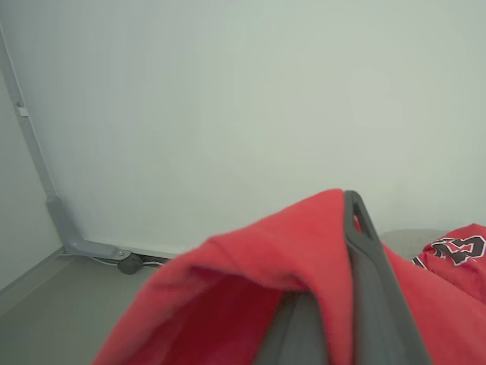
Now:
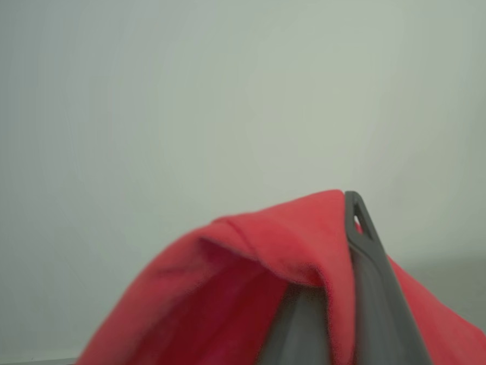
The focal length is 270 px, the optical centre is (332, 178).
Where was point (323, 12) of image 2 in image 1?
out of view
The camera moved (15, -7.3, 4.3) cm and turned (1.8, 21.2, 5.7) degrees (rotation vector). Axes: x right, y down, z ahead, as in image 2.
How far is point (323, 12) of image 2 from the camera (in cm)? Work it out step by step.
Match in image 1: out of view, so can't triangulate
Depth by eye: about 37.8 cm
